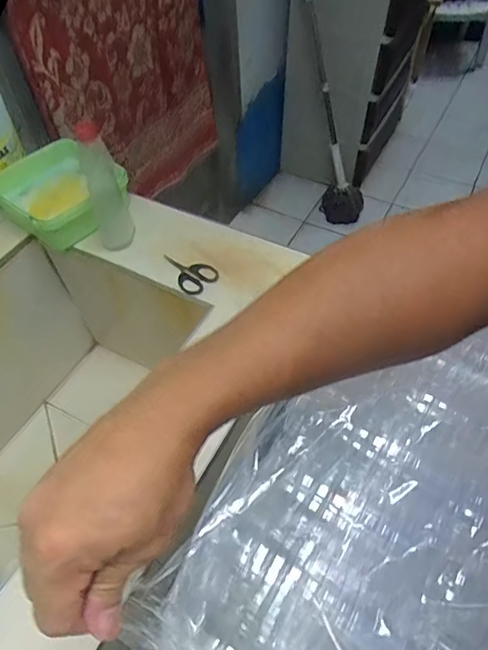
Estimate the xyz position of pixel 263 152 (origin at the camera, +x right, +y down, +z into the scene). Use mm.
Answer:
(76, -661, 1792)

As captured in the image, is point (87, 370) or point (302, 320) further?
point (87, 370)

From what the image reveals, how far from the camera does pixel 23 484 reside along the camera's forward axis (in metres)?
0.95

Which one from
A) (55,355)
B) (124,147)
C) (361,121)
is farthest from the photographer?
(361,121)

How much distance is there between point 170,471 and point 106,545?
4.5 centimetres

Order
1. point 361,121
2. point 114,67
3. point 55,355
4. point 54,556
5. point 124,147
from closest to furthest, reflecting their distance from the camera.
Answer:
point 54,556, point 55,355, point 114,67, point 124,147, point 361,121

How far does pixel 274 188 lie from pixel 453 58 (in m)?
1.16

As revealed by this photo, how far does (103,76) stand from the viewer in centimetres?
110.6

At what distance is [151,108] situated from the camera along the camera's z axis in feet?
4.27

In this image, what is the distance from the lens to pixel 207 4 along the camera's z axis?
1.37 meters

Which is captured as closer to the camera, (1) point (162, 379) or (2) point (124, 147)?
(1) point (162, 379)

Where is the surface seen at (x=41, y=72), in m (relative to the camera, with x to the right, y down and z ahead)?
(-0.406, -0.508, 0.939)

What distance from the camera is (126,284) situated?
82.4 centimetres

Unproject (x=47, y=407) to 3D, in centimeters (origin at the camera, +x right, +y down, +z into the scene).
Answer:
(-42.6, 17.8, 101.1)

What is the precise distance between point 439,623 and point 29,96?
1.07 metres

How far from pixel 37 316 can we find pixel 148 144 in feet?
2.10

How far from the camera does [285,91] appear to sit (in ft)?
5.33

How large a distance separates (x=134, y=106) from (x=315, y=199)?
856 millimetres

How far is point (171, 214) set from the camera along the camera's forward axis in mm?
846

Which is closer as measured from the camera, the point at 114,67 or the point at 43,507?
the point at 43,507

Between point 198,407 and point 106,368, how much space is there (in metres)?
0.88

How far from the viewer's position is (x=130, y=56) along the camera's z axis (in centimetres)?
116.6

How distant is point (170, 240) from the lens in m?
0.81
